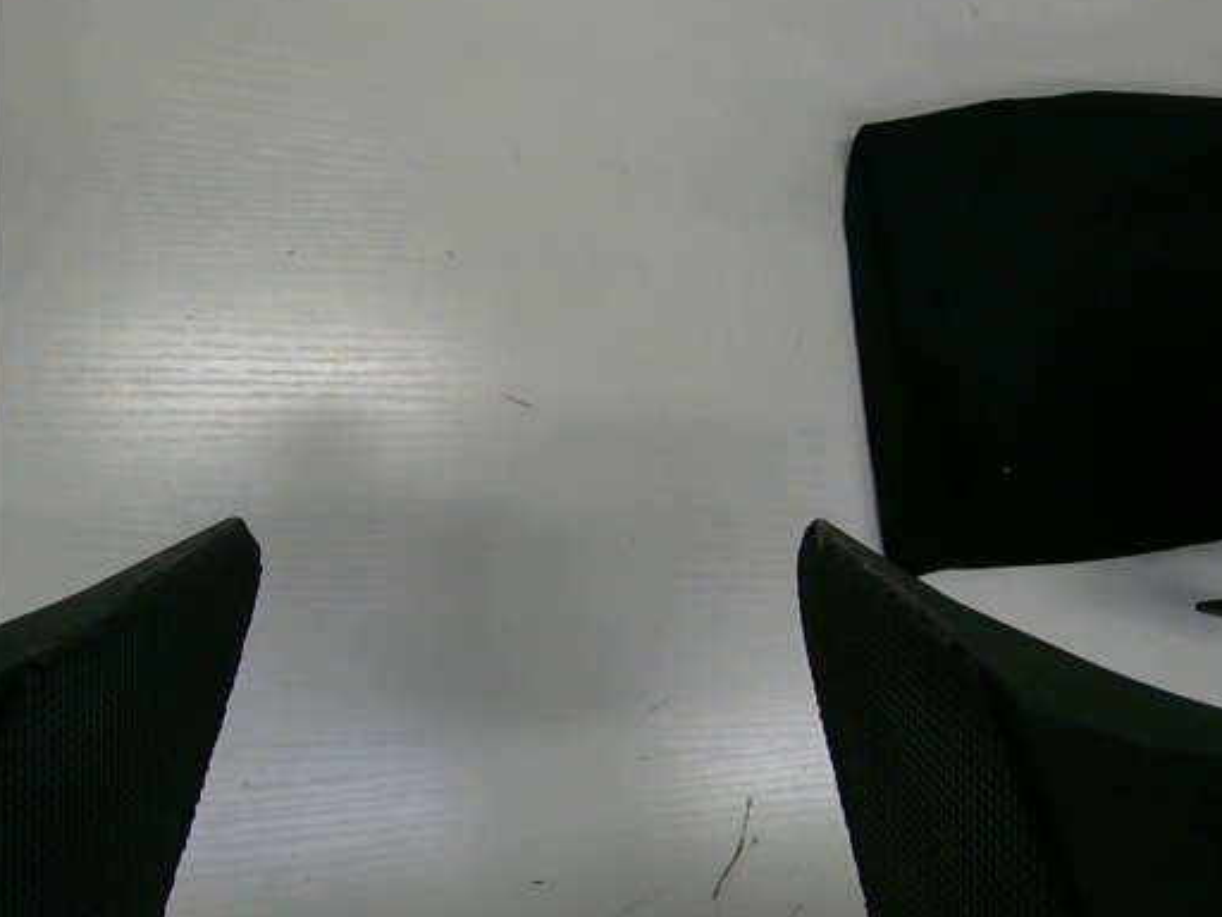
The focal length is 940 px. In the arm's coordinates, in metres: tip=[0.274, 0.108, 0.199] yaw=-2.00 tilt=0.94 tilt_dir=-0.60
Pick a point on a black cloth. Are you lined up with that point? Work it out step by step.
Black cloth: at (1079, 268)
Spot straight below the gripper: (419, 496)
Error right in the picture ~ 0.275 m
Error up in the picture ~ 0.097 m
Picture right, in the arm's axes = (cos(yaw), sin(yaw)) = (cos(-2.00), sin(-2.00)) = (-0.416, -0.909)
Picture up, in the arm's axes = (-sin(yaw), cos(yaw)) = (0.909, -0.416)
Move = error right * picture right + error up * picture up = 0.275 * (-0.416, -0.909) + 0.097 * (0.909, -0.416) = (-0.026, -0.290) m
New position = tip + move = (0.274, 0.108) + (-0.026, -0.290) = (0.248, -0.182) m
Distance to move = sqrt((-0.026)**2 + (-0.290)**2) = 0.291 m
Lined up (within 0.02 m)? 0.291 >= 0.02, so no
